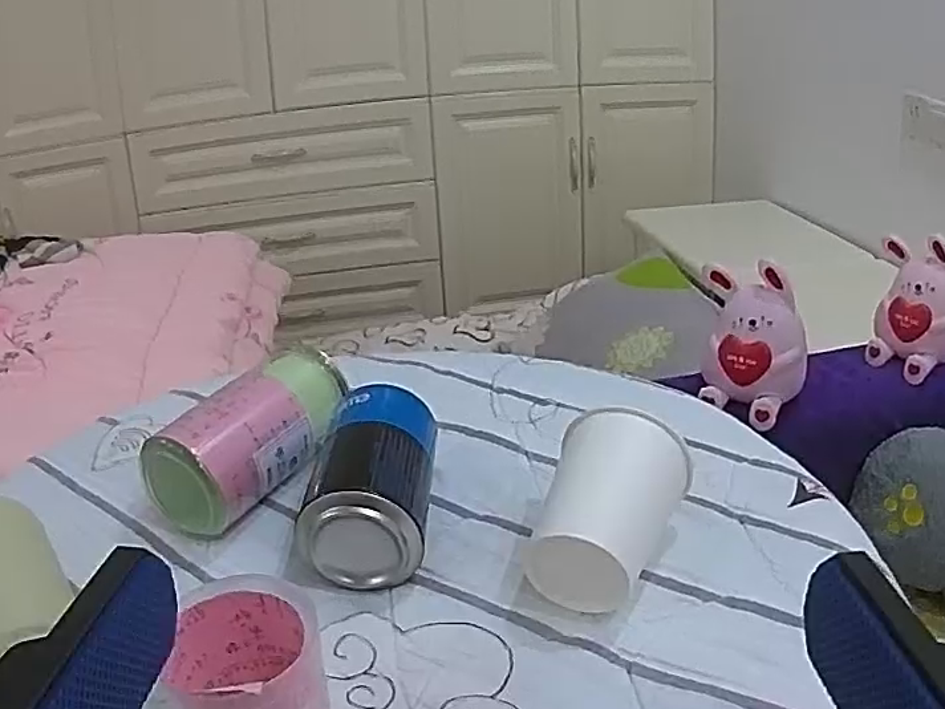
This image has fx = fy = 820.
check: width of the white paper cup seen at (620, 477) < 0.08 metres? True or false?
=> true
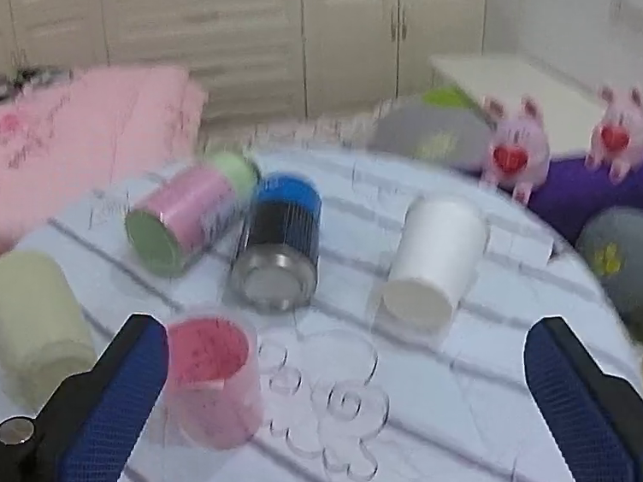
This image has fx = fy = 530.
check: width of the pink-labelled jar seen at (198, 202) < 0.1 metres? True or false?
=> true
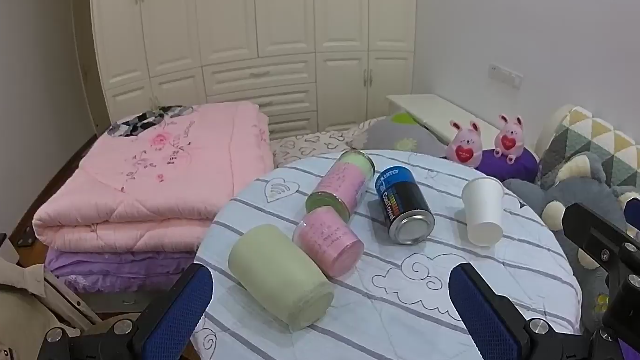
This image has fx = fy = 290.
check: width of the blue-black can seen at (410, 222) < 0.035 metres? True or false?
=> false
